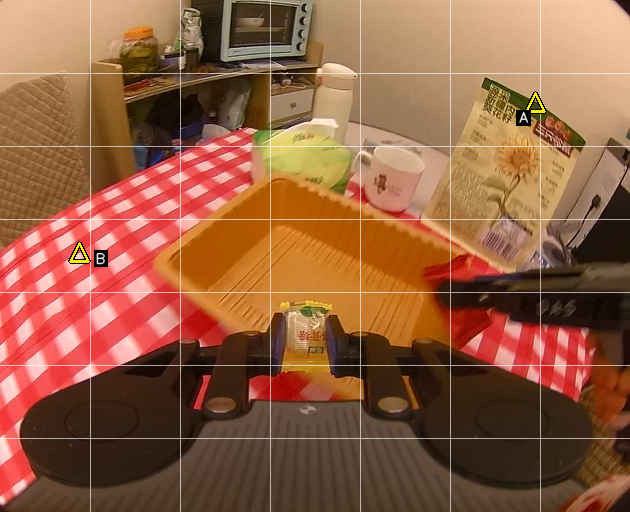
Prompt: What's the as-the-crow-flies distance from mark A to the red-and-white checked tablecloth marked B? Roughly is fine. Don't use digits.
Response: Seventy centimetres

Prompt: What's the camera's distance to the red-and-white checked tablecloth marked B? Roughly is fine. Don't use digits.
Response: Thirty-two centimetres

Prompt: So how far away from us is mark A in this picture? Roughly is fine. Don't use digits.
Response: Thirty centimetres

